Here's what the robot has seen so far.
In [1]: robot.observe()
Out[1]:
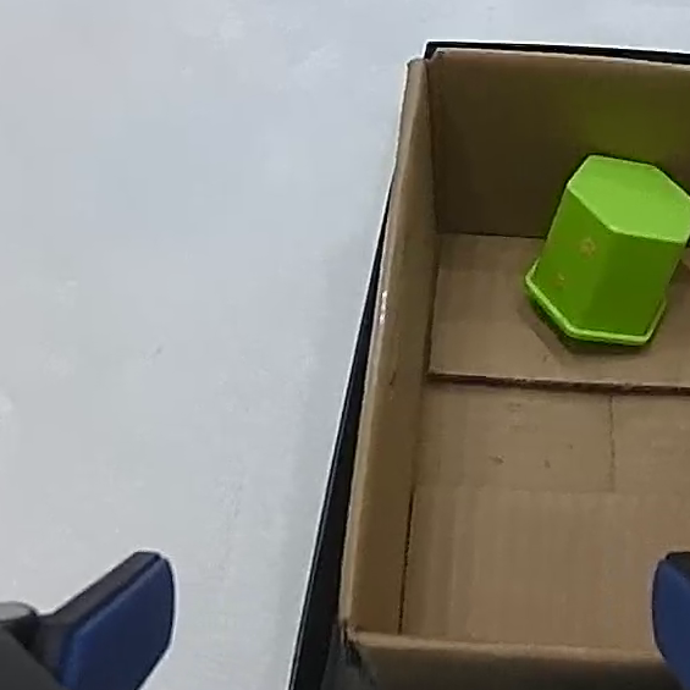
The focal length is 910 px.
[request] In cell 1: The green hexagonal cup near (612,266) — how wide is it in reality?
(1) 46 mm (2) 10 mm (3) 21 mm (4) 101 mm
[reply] (1)
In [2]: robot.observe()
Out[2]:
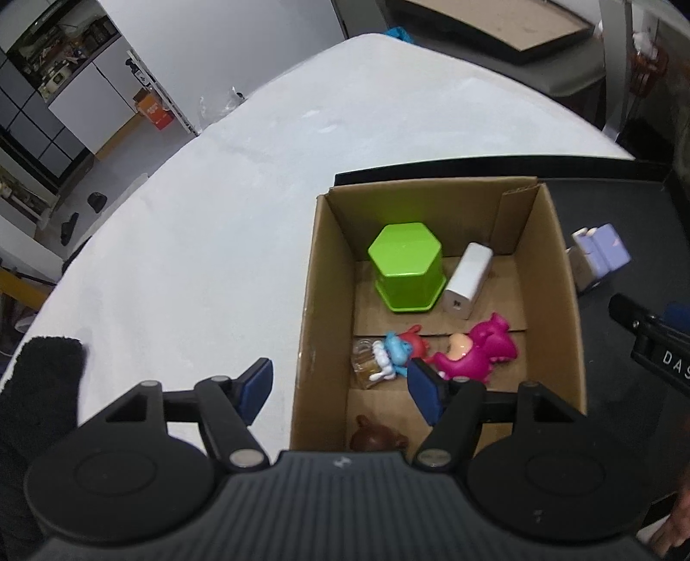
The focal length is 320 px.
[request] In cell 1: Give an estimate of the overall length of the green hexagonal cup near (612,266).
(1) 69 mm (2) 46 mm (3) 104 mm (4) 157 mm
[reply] (1)
